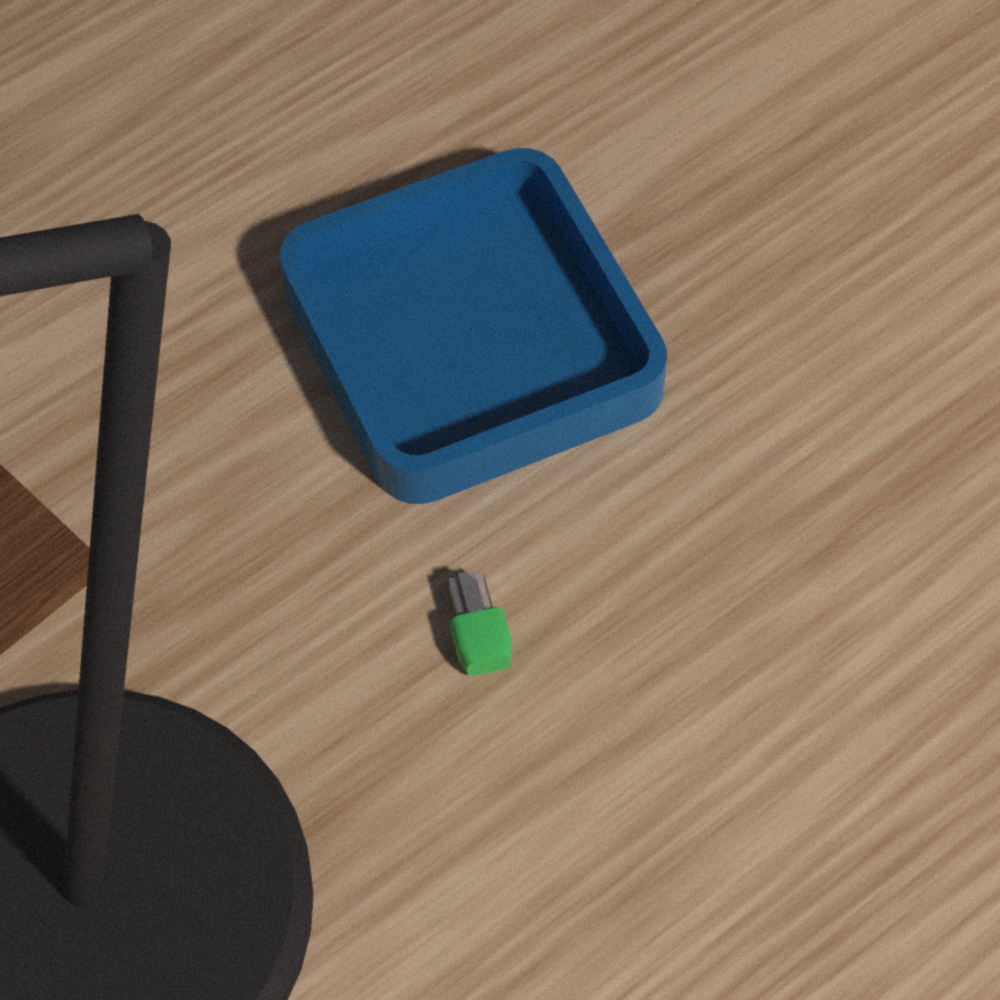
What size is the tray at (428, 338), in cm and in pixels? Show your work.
Physical size ≈ 10.8 cm
Edge pixels: (326, 379), (618, 265)
Size in pixels = √((618 - 326)² + (379 - 265)²) = 313 px
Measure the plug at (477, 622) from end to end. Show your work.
Physical size ≈ 3.4 cm
Edge pixels: (465, 572), (490, 671)
Size in pixels = √((490 - 465)² + (671 - 572)²) = 102 px
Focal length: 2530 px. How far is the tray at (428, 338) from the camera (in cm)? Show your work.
Distance from the camera = focal length × physical size / size in pixels = 2530 × 10.8 / 313 = 87.3 cm
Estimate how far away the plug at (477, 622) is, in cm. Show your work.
Distance from the camera = focal length × physical size / size in pixels = 2530 × 3.4 / 102 = 84.3 cm
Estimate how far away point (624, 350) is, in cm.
87.6
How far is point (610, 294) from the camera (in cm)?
87.4
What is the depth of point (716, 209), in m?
0.91
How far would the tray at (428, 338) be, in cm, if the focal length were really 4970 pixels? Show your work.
Distance from the camera = focal length × physical size / size in pixels = 4970 × 10.8 / 313 = 171.5 cm
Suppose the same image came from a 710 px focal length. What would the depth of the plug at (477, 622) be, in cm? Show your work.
Distance from the camera = focal length × physical size / size in pixels = 710 × 3.4 / 102 = 23.7 cm
